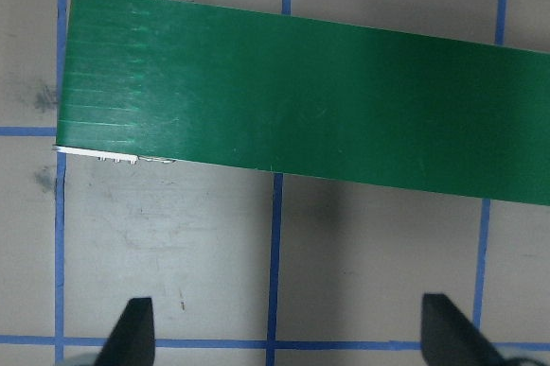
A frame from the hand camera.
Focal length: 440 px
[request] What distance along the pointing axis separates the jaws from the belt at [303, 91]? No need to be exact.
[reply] 0.27 meters
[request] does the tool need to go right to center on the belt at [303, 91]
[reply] yes
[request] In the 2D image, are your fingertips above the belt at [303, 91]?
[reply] no
